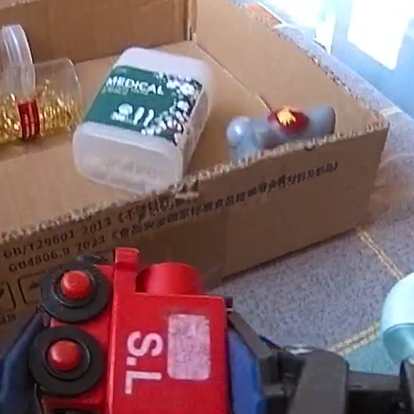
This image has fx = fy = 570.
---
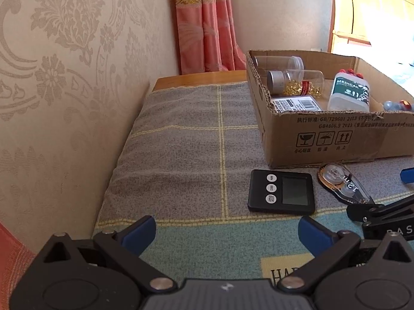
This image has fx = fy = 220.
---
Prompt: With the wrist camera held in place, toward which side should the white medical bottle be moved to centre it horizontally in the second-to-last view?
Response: right

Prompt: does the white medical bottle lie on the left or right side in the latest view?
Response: right

